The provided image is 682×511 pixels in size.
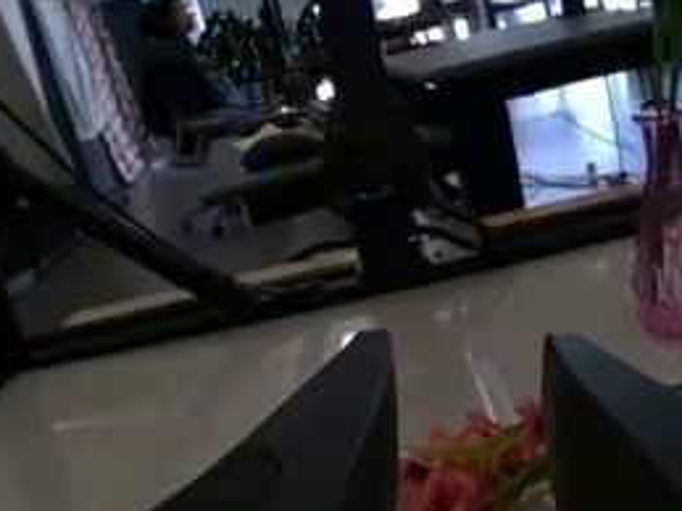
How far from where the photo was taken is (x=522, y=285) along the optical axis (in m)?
0.696

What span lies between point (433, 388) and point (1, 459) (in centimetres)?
31.3

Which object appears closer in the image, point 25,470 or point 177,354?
point 25,470

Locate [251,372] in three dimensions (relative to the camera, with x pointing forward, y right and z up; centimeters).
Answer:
(65.9, -6.7, -8.8)

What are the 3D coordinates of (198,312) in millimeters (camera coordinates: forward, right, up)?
(787, -127, -51)

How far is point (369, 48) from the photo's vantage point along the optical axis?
0.689 metres

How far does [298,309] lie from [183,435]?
0.666 feet

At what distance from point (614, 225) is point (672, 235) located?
22.4 centimetres

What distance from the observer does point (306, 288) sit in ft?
2.543

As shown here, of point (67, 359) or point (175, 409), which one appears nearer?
point (175, 409)

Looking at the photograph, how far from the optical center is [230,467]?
0.070 metres

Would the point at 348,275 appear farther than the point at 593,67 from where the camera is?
No

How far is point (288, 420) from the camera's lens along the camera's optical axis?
81mm

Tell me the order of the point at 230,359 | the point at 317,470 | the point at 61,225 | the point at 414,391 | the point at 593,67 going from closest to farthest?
the point at 317,470 < the point at 414,391 < the point at 230,359 < the point at 61,225 < the point at 593,67

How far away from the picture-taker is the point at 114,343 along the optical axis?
0.776 metres

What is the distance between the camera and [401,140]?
715mm

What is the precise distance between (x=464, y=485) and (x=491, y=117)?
2.624 feet

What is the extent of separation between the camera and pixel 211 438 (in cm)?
57.3

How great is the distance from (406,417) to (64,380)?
34.9cm

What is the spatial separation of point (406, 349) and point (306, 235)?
0.430 metres

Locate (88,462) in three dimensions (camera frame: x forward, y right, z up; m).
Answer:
(0.586, -0.167, -0.137)

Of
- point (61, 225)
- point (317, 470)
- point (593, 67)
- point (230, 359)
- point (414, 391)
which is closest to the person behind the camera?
point (317, 470)

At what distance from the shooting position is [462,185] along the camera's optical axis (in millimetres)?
1128
